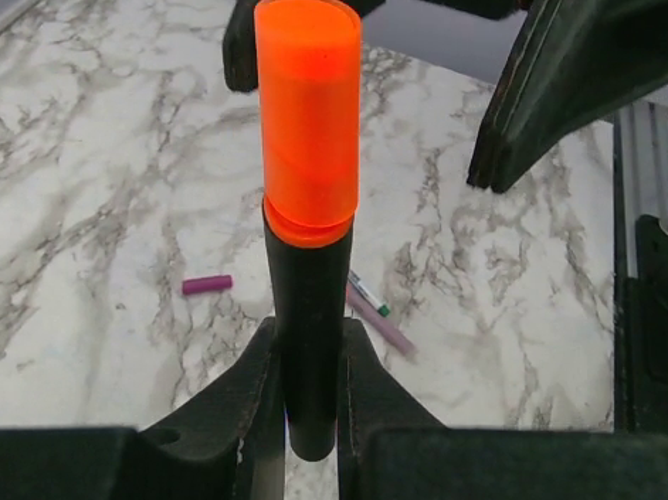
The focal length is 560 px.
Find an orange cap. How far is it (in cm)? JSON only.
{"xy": [307, 34], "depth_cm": 7.6}
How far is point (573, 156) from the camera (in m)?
0.653
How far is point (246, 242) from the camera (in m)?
0.505
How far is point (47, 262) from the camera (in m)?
0.461
